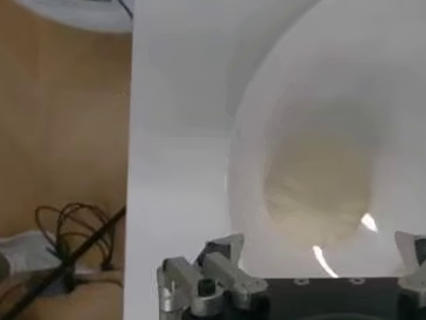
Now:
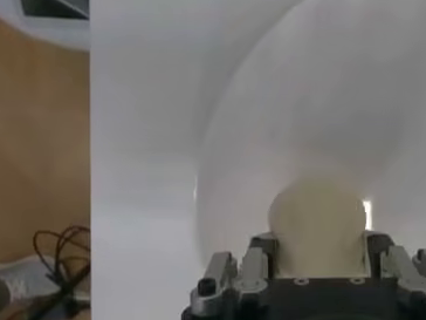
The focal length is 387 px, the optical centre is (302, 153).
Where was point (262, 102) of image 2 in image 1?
[290, 85]
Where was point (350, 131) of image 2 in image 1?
[365, 113]
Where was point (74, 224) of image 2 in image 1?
[75, 201]
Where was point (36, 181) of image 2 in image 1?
[37, 157]
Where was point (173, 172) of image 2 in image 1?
[206, 145]
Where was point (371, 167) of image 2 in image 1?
[381, 145]
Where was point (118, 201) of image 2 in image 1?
[155, 169]
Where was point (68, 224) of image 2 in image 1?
[69, 201]
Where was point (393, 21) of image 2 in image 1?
[407, 19]
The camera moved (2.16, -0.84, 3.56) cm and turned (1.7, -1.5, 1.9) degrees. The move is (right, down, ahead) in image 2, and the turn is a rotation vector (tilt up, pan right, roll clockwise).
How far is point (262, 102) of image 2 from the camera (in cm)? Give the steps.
Match in image 1: (290, 85)
Lens distortion: small
With the camera's turn undone = (290, 85) rotated by (-1.7, 1.5, -1.9) degrees = (298, 97)
Parallax in x = 298 − 262 = 36 px
Pixels from centre = 298 − 302 = -4 px
Depth = (focal length × move right − pixels from centre × move ahead) / parallax = (387 × 2.16 − (-4) × 3.56) / 36 = (835.92 − (-14.24)) / 36 = 850.16 / 36 = 23.6 cm
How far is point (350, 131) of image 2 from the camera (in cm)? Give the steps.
Match in image 1: (365, 113)
Lens distortion: small
With the camera's turn undone = (365, 113) rotated by (-1.7, 1.5, -1.9) degrees = (374, 122)
Parallax in x = 374 − 350 = 24 px
Pixels from centre = 374 − 302 = 72 px
Depth = (focal length × move right − pixels from centre × move ahead) / parallax = (387 × 2.16 − 72 × 3.56) / 24 = (835.92 − 256.32) / 24 = 579.6 / 24 = 24.2 cm
